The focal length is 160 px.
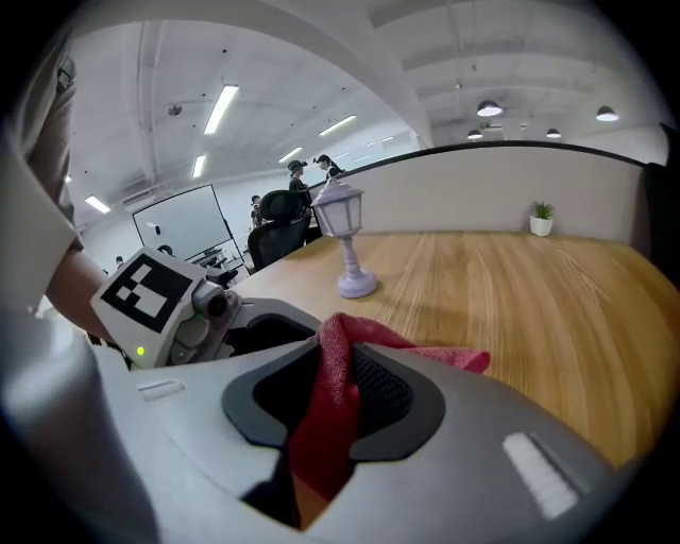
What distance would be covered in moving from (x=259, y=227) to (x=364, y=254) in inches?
19.94

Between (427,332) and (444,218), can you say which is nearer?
(427,332)

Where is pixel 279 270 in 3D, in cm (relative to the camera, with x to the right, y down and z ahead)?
(-18.8, 1.6, 49.6)

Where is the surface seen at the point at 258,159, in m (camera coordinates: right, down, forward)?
(-2.753, -3.656, 4.600)

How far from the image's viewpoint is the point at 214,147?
2.988 meters

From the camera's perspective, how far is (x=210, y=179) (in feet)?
12.040

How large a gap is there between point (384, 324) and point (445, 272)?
16.2cm

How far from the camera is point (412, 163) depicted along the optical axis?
42.1 cm

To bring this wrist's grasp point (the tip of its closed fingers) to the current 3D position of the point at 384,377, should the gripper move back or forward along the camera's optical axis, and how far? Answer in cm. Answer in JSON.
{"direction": "back", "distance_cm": 3.8}

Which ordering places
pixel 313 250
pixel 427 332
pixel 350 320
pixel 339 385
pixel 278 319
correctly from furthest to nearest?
pixel 313 250
pixel 427 332
pixel 278 319
pixel 350 320
pixel 339 385

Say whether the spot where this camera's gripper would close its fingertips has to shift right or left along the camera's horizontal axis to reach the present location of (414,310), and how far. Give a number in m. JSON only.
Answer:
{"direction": "right", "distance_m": 0.113}

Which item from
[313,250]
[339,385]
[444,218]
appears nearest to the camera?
[339,385]

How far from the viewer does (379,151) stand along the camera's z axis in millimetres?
4092

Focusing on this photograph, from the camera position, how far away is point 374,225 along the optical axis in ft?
1.956

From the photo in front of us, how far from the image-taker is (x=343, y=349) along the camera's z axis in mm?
99

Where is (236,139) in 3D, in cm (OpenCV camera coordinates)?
(-276.5, -341.6, 321.7)

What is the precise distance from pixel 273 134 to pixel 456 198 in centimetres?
538.4

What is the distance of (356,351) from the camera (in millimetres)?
95

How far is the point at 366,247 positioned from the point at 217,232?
2.485 m

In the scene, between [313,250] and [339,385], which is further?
[313,250]

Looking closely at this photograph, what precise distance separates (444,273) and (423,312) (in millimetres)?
110

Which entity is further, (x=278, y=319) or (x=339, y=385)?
(x=278, y=319)

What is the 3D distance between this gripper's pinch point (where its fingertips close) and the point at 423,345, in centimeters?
11.9

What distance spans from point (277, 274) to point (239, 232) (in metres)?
5.042

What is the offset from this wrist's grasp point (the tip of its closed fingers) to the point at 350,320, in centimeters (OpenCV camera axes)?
(1.6, -1.3, 0.7)

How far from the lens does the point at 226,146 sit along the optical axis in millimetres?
3243

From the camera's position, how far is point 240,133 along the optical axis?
3058 mm
